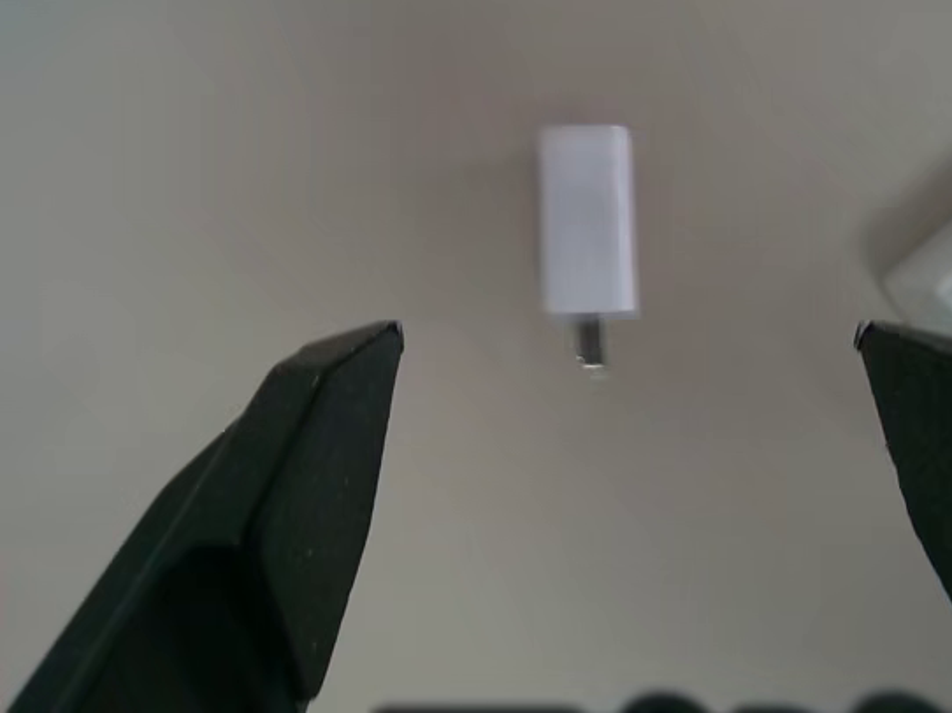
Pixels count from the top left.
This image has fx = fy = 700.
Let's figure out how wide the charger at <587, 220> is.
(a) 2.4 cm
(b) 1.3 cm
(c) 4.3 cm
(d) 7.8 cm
(a) 2.4 cm
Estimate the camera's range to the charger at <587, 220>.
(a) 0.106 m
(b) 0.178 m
(b) 0.178 m
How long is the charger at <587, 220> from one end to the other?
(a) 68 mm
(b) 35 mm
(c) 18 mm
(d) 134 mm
(a) 68 mm
